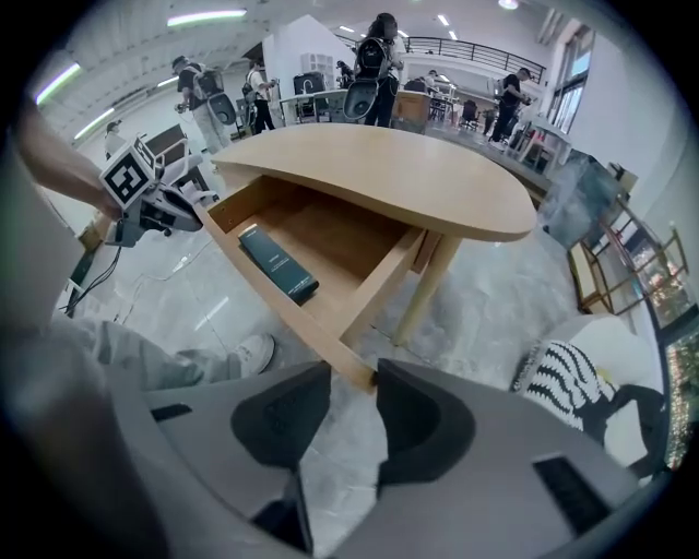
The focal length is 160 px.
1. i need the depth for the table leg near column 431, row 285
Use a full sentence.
The camera's distance to the table leg near column 431, row 285 comes out to 28.4 cm.
